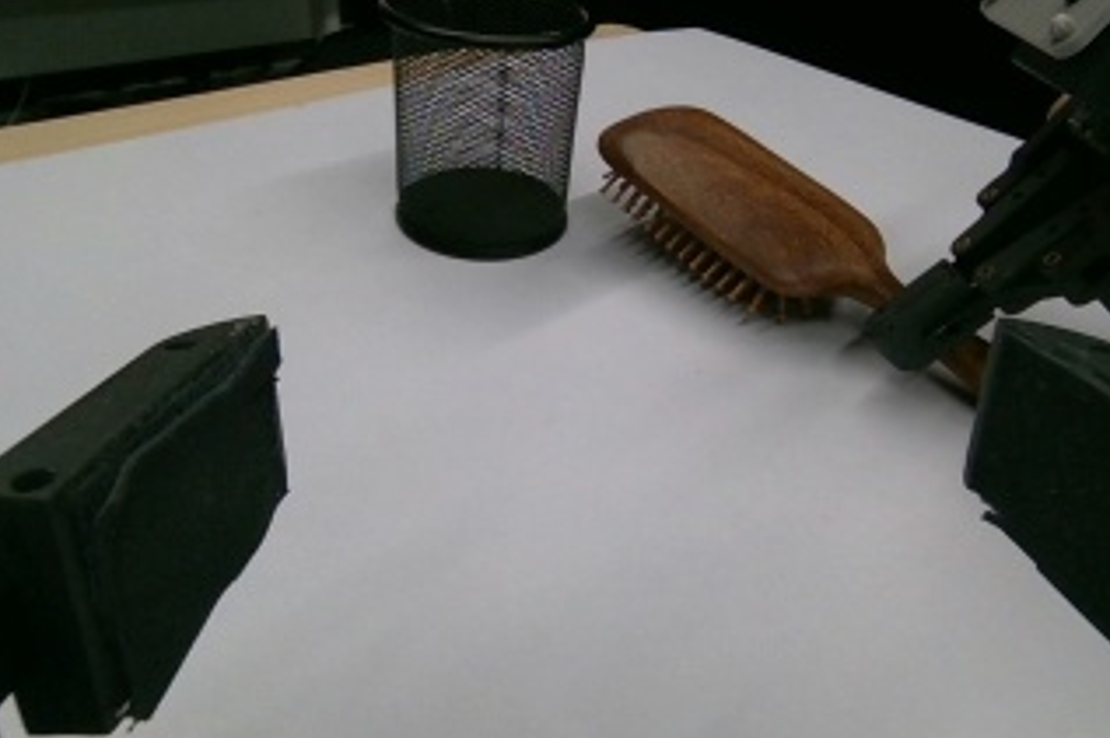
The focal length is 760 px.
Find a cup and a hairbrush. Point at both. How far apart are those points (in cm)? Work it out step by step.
Cup: at (484, 117), depth ≈ 30.5 cm
Hairbrush: at (730, 194), depth ≈ 32.5 cm
Gap in the image plane ≈ 10.6 cm
Depth gap = 32.5 - 30.5 = 2.0 cm
Straight-line distance = √(gap in the image plane² + depth gap²) = √(10.6² + 2.0²) = 10.8 cm
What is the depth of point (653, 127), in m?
0.34
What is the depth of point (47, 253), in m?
0.32
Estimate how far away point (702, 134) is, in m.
0.35
